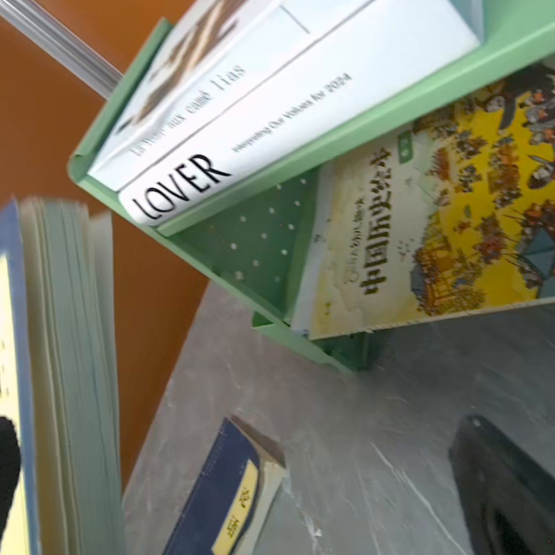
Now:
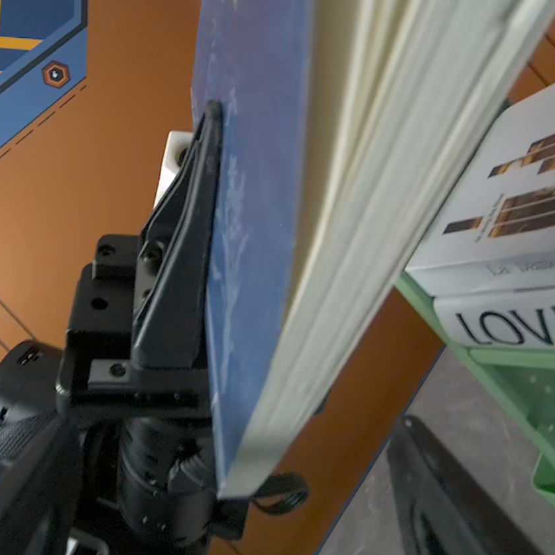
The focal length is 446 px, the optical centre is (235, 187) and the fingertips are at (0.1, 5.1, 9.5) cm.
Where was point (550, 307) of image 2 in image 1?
[173, 170]
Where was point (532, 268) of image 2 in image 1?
[153, 141]
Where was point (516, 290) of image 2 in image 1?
[153, 164]
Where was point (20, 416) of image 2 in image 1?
out of view
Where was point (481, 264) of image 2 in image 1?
[128, 149]
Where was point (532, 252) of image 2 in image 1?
[148, 129]
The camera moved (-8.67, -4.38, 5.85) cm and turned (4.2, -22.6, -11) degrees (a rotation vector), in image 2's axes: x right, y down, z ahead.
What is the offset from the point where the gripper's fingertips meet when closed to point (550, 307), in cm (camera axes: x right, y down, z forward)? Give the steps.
In image 1: (173, 170)
Lens distortion: small
With the camera's turn undone = (173, 170) rotated by (-4.2, 22.6, 11) degrees = (352, 208)
Disparity in x = 352 − 550 = -198 px
Pixels from centre = 352 − 235 = 117 px
Depth = (focal length × move right − pixels from centre × move ahead) ÷ disparity = (446 × (-8.67) − 117 × 5.85) ÷ (-198) = (-3866.82 − 684.45) ÷ (-198) = -4551.27 ÷ (-198) = 23.0 cm
Right of the camera ≈ 16.3 cm
Down from the camera ≈ 5.8 cm
From the fingertips = (right, down, depth) − fingertips = (16.3, 5.8, 23.0) − (0.1, 5.1, 9.5) = (16.2, 0.7, 13.5) cm
Would closing now pinch that exact spot? no
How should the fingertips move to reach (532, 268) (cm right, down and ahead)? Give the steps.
In image 1: (153, 141)
Lens distortion: small
With the camera's turn undone = (153, 141) rotated by (-4.2, 22.6, 11) degrees = (337, 176)
Disparity in x = 337 − 532 = -195 px
Pixels from centre = 337 − 235 = 102 px
Depth = (focal length × move right − pixels from centre × move ahead) ÷ disparity = (446 × (-8.67) − 102 × 5.85) ÷ (-195) = (-3866.82 − 596.7) ÷ (-195) = -4463.52 ÷ (-195) = 22.9 cm
Right of the camera ≈ 15.3 cm
Down from the camera ≈ 3.9 cm
From the fingertips = (right, down, depth) − fingertips = (15.3, 3.9, 22.9) − (0.1, 5.1, 9.5) = (15.2, -1.2, 13.4) cm
Would closing now pinch that exact spot? no
